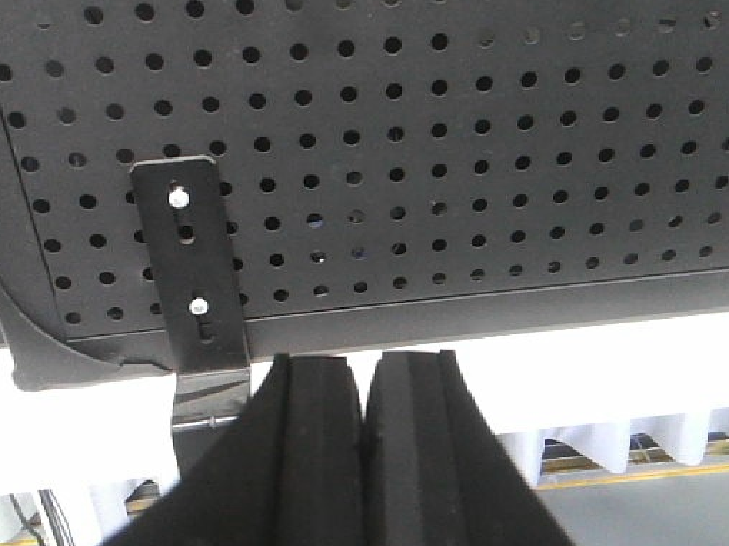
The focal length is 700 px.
(1) distance from camera to the black mounting bracket located at (190, 267), in inches? Return JSON.
Solution: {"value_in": 10.4}
(2) How wide does the black mounting bracket located at (190, 267) measure, in inches? Return JSON.
Solution: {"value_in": 1.2}
